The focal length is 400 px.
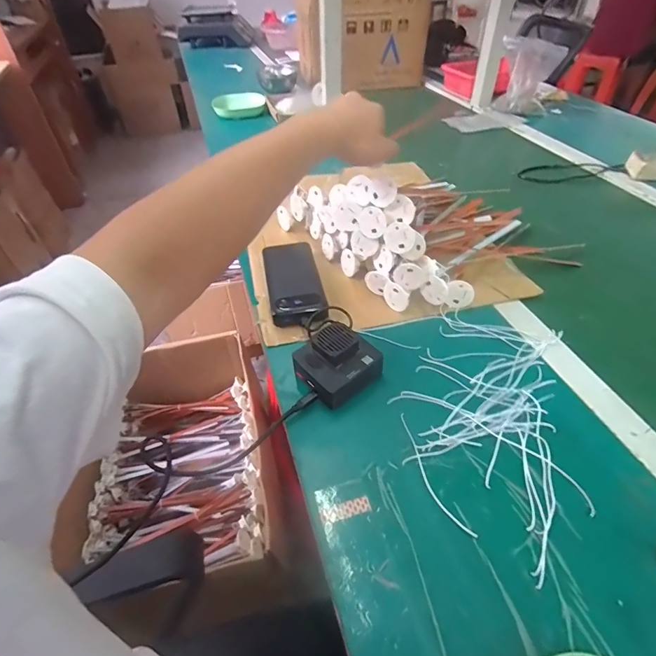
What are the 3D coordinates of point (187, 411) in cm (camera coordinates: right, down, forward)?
(-41.5, 24.8, 117.6)

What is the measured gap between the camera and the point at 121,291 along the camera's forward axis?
9.50 inches

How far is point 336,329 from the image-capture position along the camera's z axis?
0.44 metres

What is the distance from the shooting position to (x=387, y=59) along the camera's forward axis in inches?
51.51

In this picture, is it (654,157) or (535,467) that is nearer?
(535,467)

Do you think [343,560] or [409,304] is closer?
[343,560]

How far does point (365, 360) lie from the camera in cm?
42.3

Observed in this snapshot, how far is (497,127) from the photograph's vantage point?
102.9cm

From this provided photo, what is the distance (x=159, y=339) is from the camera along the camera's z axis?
3.695 feet

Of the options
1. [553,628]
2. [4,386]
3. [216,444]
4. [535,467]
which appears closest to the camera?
[4,386]

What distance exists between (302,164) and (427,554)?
13.87 inches

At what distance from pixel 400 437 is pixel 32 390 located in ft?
0.98

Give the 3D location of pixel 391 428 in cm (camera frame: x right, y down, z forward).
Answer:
(6.4, 10.0, 39.7)

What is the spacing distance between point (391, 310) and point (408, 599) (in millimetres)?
317

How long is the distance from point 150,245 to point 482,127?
1063mm

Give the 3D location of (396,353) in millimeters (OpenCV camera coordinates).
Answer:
(79, 30, 459)

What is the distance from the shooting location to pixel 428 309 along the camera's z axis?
511mm

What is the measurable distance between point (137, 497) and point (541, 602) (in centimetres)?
101.8

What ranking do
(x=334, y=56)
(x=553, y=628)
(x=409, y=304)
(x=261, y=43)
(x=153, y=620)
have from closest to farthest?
(x=553, y=628) → (x=409, y=304) → (x=153, y=620) → (x=334, y=56) → (x=261, y=43)

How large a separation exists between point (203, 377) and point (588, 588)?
40.04 inches

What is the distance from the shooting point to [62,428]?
217mm

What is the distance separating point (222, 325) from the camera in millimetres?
1219

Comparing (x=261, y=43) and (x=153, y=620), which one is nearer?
(x=153, y=620)
